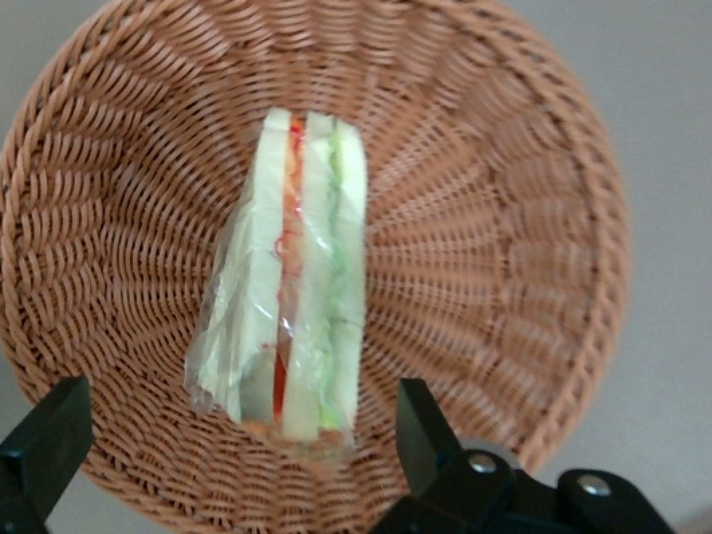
Aiming the end effector at the sandwich at <290, 293> requires, in the camera image, a move up.
Measured sideways from the fingers, the position of the sandwich at <290, 293> is 0.5 in to the right.
To face the basket at <484, 226> head-on, the hand should translate 4.6 in to the right and 1.2 in up.
Along the gripper's pointing direction, the basket at <484, 226> lies ahead of the fingertips by 4.4 in.
The axial distance from the jaws to the sandwich at <290, 293> is 1.1 in.
